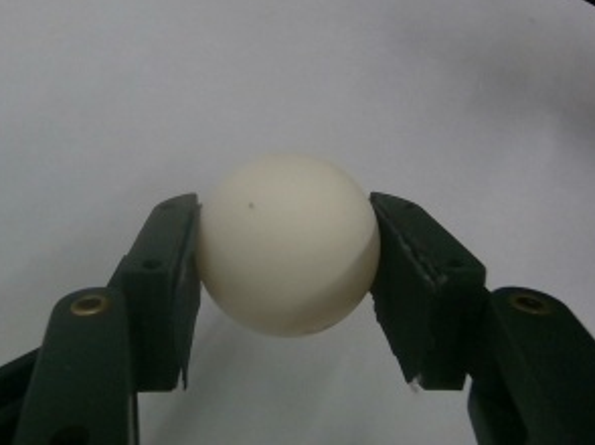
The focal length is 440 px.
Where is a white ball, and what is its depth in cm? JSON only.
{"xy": [290, 241], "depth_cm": 7.3}
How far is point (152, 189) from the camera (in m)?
0.167
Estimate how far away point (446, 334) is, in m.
0.064
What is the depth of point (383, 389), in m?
0.145
